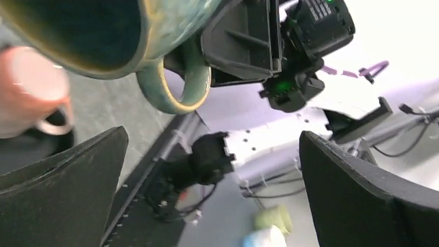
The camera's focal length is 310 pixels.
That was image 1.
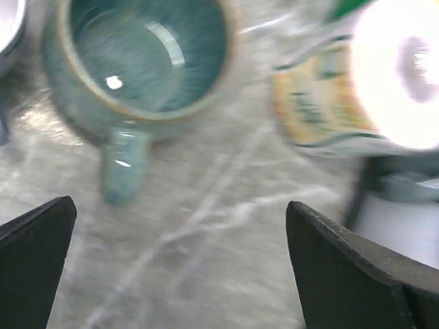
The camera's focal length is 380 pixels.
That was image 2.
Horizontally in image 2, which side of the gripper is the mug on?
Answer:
left
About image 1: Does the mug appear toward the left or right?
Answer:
left
